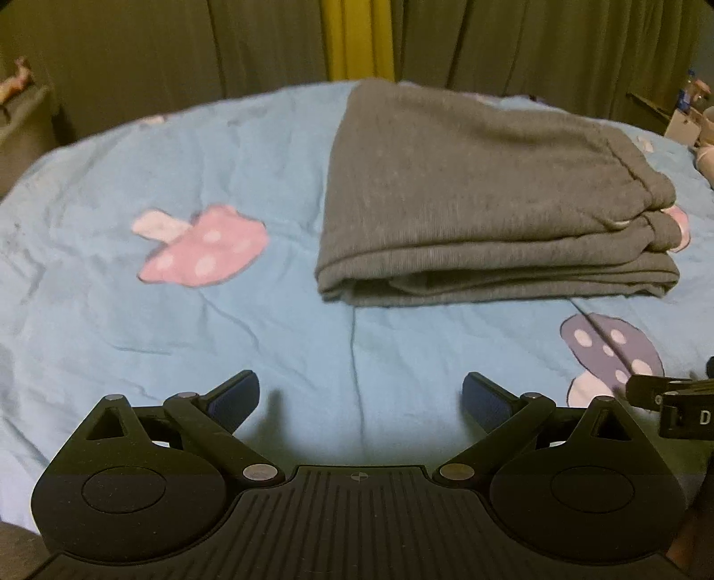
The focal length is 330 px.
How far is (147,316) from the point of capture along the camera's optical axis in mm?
206

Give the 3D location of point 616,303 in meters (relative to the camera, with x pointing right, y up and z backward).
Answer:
(0.205, -0.006, -0.206)

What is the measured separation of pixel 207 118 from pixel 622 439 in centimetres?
58.2

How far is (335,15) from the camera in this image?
0.803 m

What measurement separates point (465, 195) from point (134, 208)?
0.325 meters

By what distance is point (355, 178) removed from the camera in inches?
9.71

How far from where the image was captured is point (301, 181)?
300 mm

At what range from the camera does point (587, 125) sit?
0.258 meters

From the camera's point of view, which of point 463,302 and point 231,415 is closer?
point 231,415

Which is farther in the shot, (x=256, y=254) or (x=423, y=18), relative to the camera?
(x=423, y=18)

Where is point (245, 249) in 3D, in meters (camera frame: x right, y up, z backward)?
(-0.088, 0.036, -0.248)

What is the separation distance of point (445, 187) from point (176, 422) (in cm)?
22.1

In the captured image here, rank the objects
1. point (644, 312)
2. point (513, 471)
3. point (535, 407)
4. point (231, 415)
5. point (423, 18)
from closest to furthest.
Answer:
1. point (513, 471)
2. point (535, 407)
3. point (231, 415)
4. point (644, 312)
5. point (423, 18)

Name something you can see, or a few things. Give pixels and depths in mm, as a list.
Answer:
- yellow strip [357, 40]: 863 mm
- grey pants [482, 191]: 220 mm
- light blue bed cover [222, 338]: 200 mm

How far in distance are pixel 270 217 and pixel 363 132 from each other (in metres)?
0.110

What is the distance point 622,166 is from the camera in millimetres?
225

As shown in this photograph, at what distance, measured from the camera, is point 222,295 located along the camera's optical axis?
223mm

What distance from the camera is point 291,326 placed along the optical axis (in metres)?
0.207
